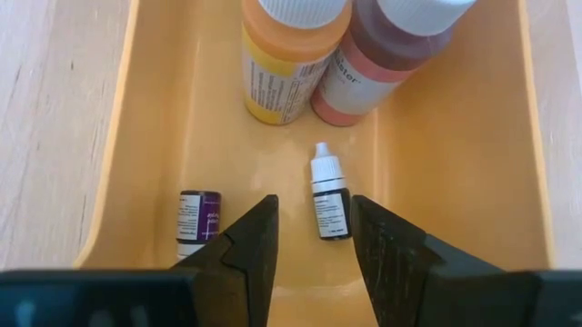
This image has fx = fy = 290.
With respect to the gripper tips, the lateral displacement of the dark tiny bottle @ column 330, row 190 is 1cm to the right.
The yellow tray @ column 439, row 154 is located 7cm from the end effector's fingertips.
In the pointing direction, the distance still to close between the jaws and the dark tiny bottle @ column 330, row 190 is 4cm.
